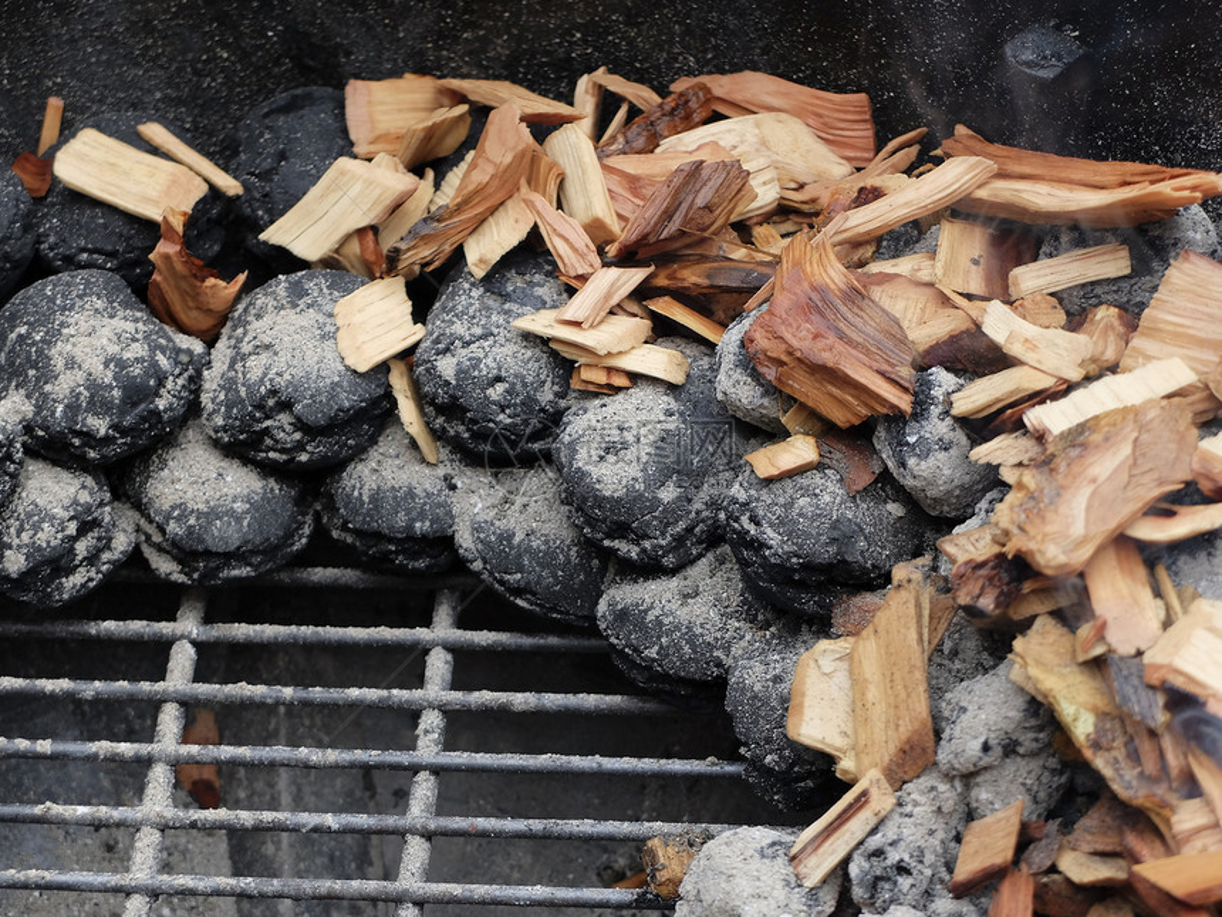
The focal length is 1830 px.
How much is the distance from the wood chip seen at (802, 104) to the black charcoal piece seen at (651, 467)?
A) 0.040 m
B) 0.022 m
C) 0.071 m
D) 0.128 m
D
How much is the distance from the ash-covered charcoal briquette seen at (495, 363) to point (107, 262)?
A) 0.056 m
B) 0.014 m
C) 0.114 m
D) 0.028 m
C
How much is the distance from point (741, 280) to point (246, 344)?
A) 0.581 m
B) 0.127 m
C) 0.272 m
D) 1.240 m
B
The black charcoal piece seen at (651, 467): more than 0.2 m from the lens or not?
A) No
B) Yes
B
